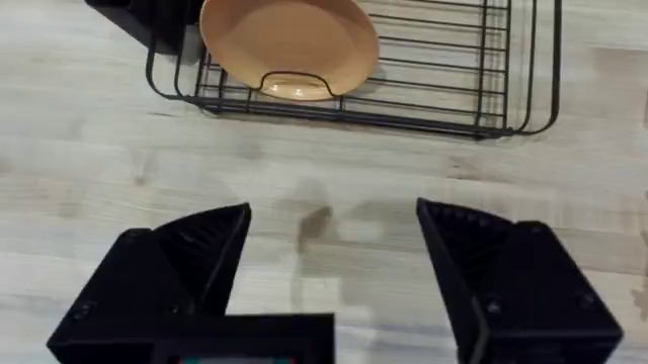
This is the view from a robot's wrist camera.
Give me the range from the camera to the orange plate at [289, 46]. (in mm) 401
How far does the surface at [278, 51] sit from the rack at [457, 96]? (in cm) 22.3
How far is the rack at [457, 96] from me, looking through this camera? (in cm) 45.9
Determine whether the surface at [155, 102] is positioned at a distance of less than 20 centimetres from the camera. No.
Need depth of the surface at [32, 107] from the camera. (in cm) 46.6
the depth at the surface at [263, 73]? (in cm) 42.9
